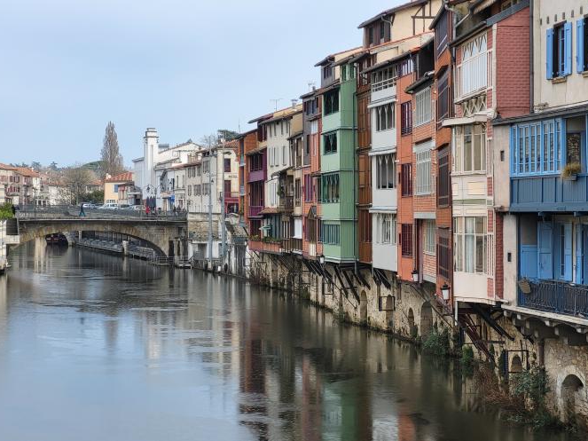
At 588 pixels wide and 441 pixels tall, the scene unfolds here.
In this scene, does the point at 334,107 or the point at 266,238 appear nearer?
the point at 334,107

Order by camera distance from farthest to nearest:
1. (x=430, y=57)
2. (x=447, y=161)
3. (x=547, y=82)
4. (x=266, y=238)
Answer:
(x=266, y=238)
(x=430, y=57)
(x=447, y=161)
(x=547, y=82)

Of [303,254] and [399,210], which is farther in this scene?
[303,254]

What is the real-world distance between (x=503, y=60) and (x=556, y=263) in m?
5.68

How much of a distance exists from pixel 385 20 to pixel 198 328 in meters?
19.2

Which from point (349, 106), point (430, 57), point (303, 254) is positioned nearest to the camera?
point (430, 57)

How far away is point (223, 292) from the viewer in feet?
254

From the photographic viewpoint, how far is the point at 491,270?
28588 millimetres

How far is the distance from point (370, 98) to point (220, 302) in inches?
1002

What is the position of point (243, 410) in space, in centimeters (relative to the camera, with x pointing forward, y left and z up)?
(3387, 166, -624)

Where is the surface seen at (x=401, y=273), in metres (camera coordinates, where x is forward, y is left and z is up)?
(43.60, -4.54, -2.25)

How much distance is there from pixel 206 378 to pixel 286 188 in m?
31.8

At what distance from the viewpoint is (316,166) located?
58.3 m

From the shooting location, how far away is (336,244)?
174 ft

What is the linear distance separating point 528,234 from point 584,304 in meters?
3.77

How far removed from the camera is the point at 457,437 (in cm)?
2912

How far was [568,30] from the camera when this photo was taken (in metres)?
25.7

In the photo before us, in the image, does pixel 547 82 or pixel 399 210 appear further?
pixel 399 210

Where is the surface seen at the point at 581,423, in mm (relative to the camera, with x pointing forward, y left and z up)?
(25590, -7137, -5044)

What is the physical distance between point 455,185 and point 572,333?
708 cm

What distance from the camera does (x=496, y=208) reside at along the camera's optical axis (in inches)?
1104

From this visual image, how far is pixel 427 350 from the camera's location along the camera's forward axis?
1617 inches

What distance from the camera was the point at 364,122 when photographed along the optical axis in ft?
166
